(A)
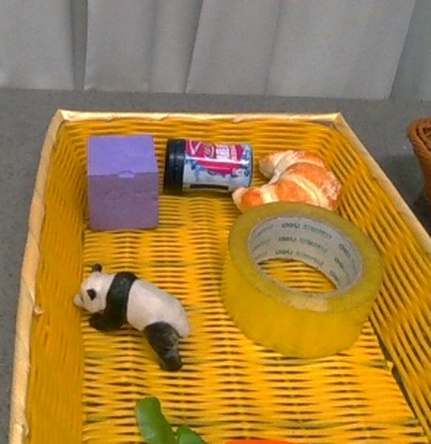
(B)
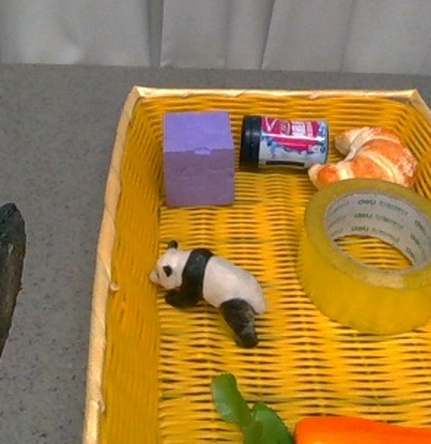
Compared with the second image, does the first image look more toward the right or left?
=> Right
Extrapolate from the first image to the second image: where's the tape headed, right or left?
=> Right
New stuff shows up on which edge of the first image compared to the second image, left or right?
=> Right
